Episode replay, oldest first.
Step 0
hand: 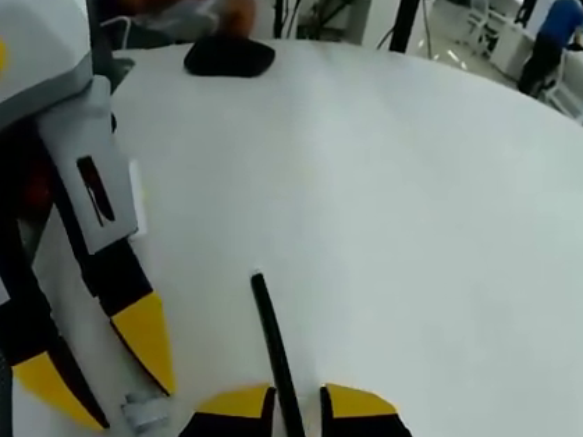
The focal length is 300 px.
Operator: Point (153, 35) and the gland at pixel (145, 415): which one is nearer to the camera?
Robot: The gland at pixel (145, 415) is the nearer one.
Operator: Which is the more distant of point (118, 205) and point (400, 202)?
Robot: The more distant is point (400, 202).
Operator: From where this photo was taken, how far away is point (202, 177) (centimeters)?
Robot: Looks like 19.6 cm.
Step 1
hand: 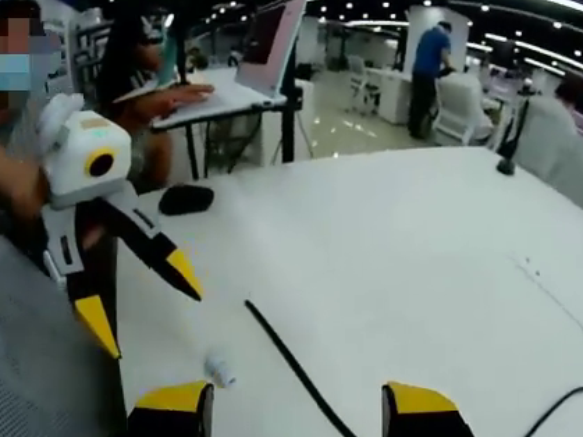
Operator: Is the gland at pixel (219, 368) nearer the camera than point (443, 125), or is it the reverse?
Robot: That would be the gland at pixel (219, 368).
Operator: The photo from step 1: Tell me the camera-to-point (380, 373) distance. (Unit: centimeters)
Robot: It's roughly 24.8 cm from the lens.
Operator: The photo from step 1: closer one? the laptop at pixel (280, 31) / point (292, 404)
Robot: Point (292, 404), I think.
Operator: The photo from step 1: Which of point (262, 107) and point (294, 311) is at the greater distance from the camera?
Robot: The more distant is point (262, 107).
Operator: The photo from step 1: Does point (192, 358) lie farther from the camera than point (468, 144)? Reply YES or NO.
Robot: NO.
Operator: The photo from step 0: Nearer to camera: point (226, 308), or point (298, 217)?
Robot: The nearer one is point (226, 308).
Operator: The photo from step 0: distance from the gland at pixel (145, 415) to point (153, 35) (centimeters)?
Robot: Straight line: 119.6 cm.
